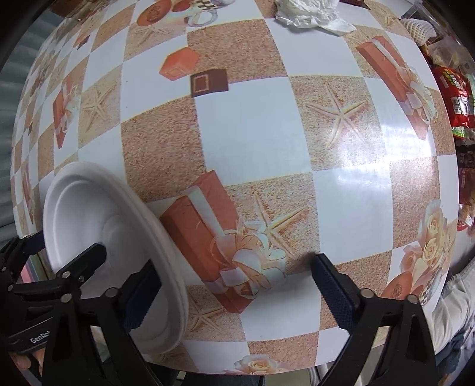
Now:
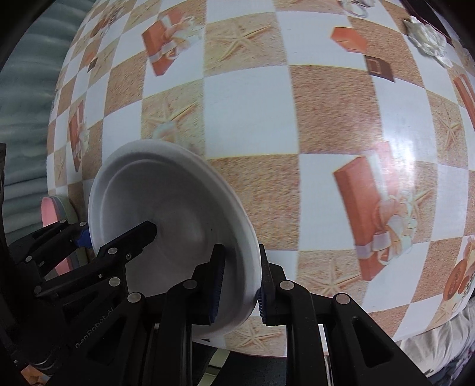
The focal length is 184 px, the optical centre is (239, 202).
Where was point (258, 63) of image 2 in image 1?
[104, 129]
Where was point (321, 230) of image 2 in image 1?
hidden
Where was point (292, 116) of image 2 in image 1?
[123, 174]
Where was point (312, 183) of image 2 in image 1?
hidden
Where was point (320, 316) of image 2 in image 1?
on the gripper
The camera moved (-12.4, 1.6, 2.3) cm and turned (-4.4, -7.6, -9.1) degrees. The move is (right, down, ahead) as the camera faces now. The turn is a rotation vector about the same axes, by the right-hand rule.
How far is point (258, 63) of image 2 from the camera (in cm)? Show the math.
Match in image 1: (104, 129)
Lens distortion: too large to triangulate
Depth by eye ≈ 12.9 cm
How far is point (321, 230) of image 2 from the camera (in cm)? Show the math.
Match in image 1: hidden, so can't triangulate
Depth by eye ≈ 13.8 cm
